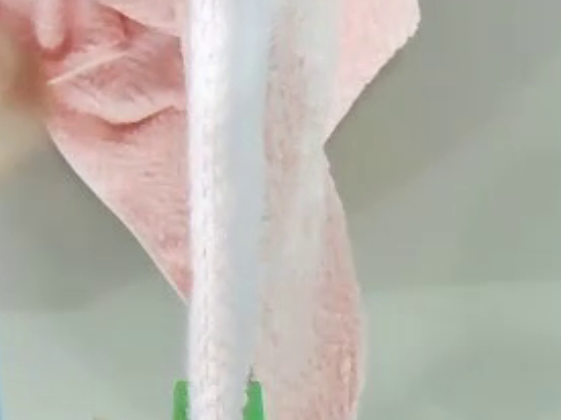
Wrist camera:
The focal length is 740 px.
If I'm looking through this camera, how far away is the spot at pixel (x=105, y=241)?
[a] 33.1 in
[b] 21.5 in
b
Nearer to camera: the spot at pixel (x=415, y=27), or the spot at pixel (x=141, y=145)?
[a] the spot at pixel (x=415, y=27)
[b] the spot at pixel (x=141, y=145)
a
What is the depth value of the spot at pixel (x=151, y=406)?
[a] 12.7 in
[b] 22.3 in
b
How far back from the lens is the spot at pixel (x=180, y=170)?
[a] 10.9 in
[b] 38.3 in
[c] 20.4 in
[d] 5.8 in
c
